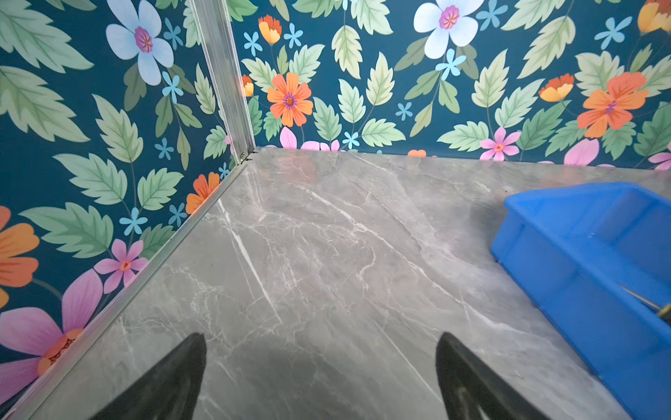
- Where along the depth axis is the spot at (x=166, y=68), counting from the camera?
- The estimated depth of the spot at (x=166, y=68) from the camera is 12.3 inches.
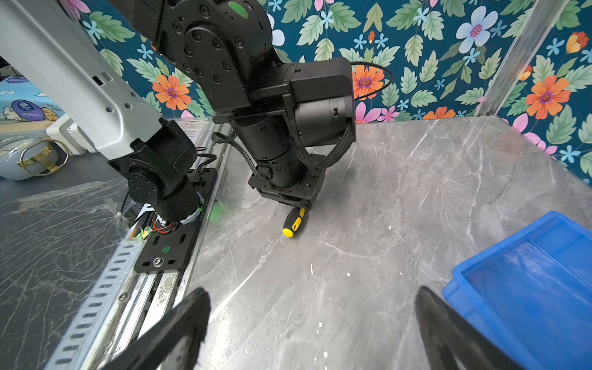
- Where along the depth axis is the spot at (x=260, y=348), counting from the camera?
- The estimated depth of the spot at (x=260, y=348) from the camera is 9.5 inches.
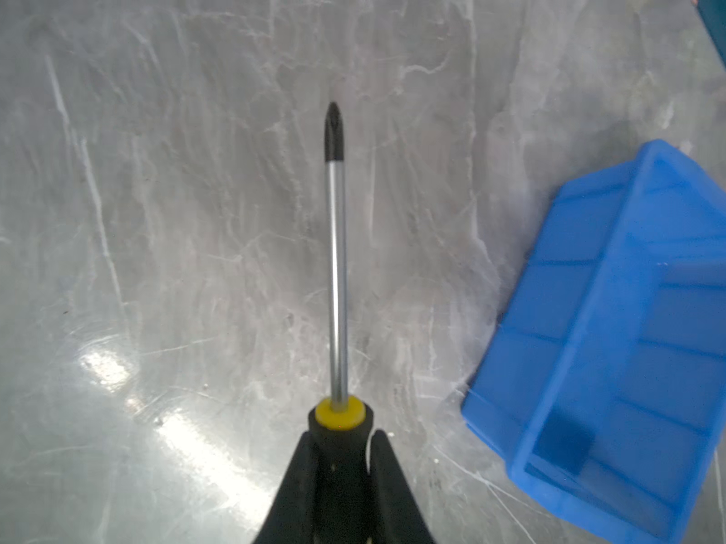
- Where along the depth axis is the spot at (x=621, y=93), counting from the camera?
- The estimated depth of the spot at (x=621, y=93) from the camera is 9.9 inches.
